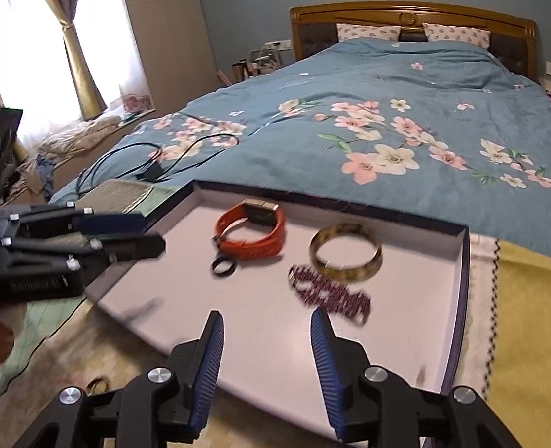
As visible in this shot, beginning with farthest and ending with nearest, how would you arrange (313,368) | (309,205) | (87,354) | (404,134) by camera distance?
1. (404,134)
2. (309,205)
3. (87,354)
4. (313,368)

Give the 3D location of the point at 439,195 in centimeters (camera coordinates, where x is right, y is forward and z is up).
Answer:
(25.3, 41.8, 4.8)

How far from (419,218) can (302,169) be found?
0.30 meters

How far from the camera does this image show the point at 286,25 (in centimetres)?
211.8

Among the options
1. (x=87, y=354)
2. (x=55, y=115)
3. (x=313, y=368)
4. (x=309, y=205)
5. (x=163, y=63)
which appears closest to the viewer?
(x=313, y=368)

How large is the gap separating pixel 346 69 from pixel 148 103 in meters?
1.75

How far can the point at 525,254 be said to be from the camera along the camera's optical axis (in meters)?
0.20

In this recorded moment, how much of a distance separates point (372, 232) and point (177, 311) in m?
0.18

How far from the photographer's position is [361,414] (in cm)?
6.4

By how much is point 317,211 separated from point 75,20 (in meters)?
2.76

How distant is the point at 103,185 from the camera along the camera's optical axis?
48.7 cm

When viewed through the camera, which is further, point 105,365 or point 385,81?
point 385,81

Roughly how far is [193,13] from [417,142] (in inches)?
106.63

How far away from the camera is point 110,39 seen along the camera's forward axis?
198.3cm

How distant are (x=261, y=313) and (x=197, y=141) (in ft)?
2.52

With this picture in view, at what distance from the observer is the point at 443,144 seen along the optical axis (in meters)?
0.60

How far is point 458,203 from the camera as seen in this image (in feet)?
1.30

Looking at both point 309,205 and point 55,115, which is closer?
point 309,205

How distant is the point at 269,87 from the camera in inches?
47.03

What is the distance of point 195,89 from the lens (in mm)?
2578

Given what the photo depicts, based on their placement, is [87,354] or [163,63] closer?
[87,354]

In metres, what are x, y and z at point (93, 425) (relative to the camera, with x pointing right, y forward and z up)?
(-0.050, 0.058, -0.054)

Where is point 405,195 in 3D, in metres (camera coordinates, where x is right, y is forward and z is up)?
(0.198, 0.430, 0.046)
